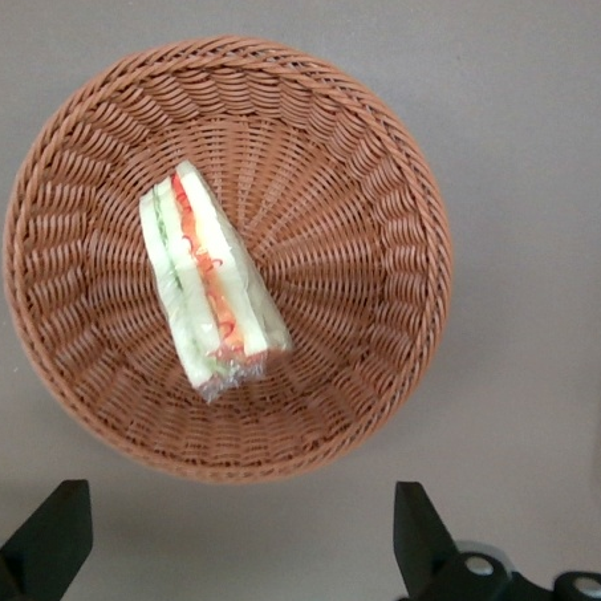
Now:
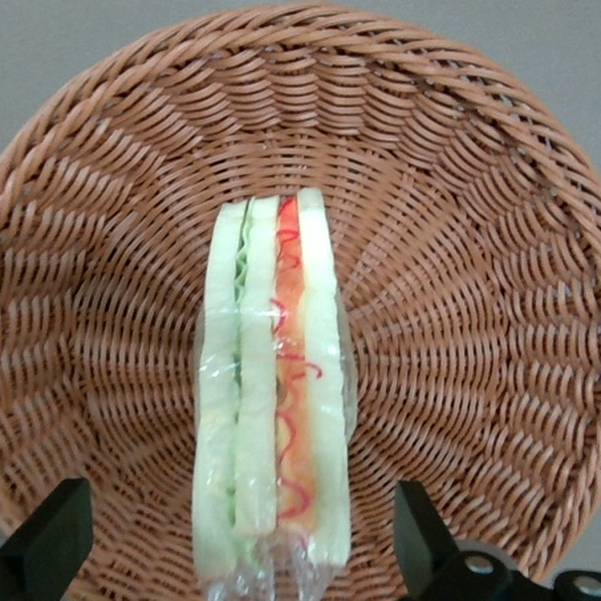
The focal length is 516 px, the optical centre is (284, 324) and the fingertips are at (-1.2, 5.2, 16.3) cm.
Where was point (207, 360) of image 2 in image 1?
[160, 285]
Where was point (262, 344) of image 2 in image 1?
[185, 262]
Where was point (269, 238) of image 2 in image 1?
[171, 203]
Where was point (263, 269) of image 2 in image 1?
[173, 222]
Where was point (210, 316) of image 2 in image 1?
[154, 262]
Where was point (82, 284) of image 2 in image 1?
[88, 288]
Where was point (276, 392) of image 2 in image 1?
[202, 283]
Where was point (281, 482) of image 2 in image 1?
[218, 324]
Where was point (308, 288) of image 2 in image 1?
[198, 220]
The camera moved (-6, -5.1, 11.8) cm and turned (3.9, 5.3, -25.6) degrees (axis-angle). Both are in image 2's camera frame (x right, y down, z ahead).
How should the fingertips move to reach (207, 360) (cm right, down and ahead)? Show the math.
Same point in image 1: (160, 285)
Lens distortion: small
With the camera's turn undone = (160, 285) rotated by (-3.9, -5.3, 25.6) degrees = (133, 257)
Shift in y = 257 − 360 = -103 px
Pixels from centre = 257 − 324 = -67 px
Depth = (focal length × move down − pixels from centre × move ahead) / shift = (516 × (-5.1) − (-67) × 11.8) / (-103) = (-2631.6 − (-790.6)) / (-103) = -1841 / (-103) = 17.9 cm
Right of the camera = (x − centre x) × depth / focal length = (207 − 284) × 17.9 / 516 = -2.7 cm
Down from the camera = (y − centre y) × depth / focal length = (360 − 324) × 17.9 / 516 = 1.2 cm
From the fingertips = (right, down, depth) − fingertips = (-2.7, 1.2, 17.9) − (-1.2, 5.2, 16.3) = (-1.5, -4.0, 1.6) cm
If I closed now, would that point be between the fingertips? no
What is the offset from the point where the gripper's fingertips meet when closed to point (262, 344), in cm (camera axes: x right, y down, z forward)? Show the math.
Same point in image 1: (185, 262)
Lens distortion: small
With the camera's turn undone = (185, 262) rotated by (-3.9, -5.3, 25.6) degrees = (167, 248)
Shift in y = 248 − 344 = -96 px
Pixels from centre = 248 − 324 = -76 px
Depth = (focal length × move down − pixels from centre × move ahead) / shift = (516 × (-5.1) − (-76) × 11.8) / (-96) = (-2631.6 − (-896.8)) / (-96) = -1734.8 / (-96) = 18.1 cm
Right of the camera = (x − centre x) × depth / focal length = (262 − 284) × 18.1 / 516 = -0.8 cm
Down from the camera = (y − centre y) × depth / focal length = (344 − 324) × 18.1 / 516 = 0.7 cm
From the fingertips = (right, down, depth) − fingertips = (-0.8, 0.7, 18.1) − (-1.2, 5.2, 16.3) = (0.4, -4.5, 1.8) cm
If I closed now, would that point be between the fingertips? no
